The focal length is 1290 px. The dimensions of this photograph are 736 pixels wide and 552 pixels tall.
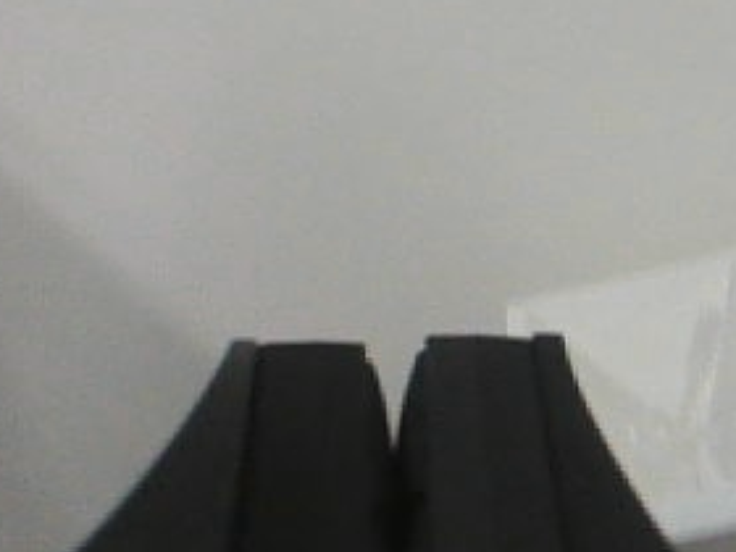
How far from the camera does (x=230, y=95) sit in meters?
0.861

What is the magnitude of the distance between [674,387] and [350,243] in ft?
0.747

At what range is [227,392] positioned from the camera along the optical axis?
107 millimetres

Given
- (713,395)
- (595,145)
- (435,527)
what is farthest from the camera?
(595,145)

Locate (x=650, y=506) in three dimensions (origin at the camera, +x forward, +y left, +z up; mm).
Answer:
(598, -126, -101)

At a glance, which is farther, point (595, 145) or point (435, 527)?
point (595, 145)

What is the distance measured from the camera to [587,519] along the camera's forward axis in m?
0.092

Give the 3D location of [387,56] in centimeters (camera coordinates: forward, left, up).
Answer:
(84.5, -1.3, 14.4)

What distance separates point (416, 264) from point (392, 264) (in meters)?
0.016

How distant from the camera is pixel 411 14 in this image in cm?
83.8

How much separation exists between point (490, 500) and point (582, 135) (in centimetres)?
77.1

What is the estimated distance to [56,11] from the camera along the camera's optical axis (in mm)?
860

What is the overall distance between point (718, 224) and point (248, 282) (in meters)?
0.315

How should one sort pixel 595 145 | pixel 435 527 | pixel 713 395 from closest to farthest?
pixel 435 527 < pixel 713 395 < pixel 595 145

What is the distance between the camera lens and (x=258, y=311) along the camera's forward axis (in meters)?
0.892

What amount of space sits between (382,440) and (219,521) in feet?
0.056

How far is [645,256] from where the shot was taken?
33.84 inches

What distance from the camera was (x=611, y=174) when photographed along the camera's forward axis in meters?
0.849

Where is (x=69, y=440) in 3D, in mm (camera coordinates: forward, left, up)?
(924, 205, -111)

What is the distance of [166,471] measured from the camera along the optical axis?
97 mm

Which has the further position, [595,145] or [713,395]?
[595,145]

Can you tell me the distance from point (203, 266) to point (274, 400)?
0.789m

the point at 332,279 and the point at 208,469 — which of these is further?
the point at 332,279
